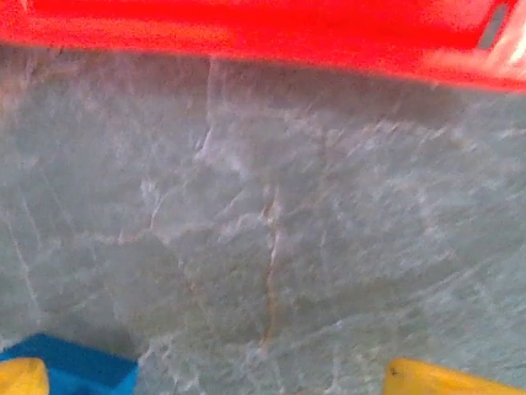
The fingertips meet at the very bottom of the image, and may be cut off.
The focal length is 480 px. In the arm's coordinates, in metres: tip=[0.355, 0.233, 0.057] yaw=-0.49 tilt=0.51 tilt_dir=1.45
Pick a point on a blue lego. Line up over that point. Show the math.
Blue lego: at (92, 383)
Going straight down, the gripper lands at: (242, 336)
Error right in the image ≈ -0.034 m
Error up in the image ≈ -0.008 m
Image right, in the arm's axes = (cos(yaw), sin(yaw)) = (cos(-0.49), sin(-0.49)) = (0.882, -0.471)
Image up, in the arm's axes = (-sin(yaw), cos(yaw)) = (0.471, 0.882)
Move = error right × image right + error up × image up = -0.034 × (0.882, -0.471) + (-0.008) × (0.471, 0.882) = (-0.034, 0.009) m
New position = tip + move = (0.355, 0.233) + (-0.034, 0.009) = (0.321, 0.242) m
Distance to move = √((-0.034)² + 0.009²) = 0.035 m
Lined up to begin with (within 0.02 m)? 0.035 ≥ 0.02, so no
